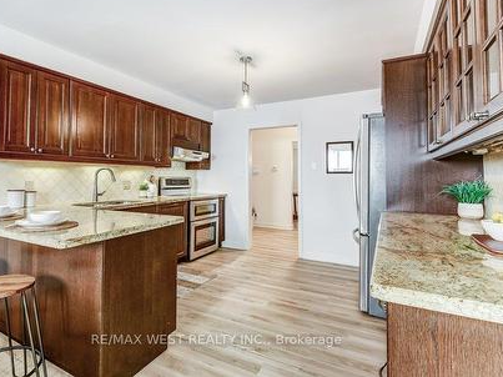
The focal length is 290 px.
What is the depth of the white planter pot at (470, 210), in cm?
190.0
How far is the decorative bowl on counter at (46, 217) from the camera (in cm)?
169.9
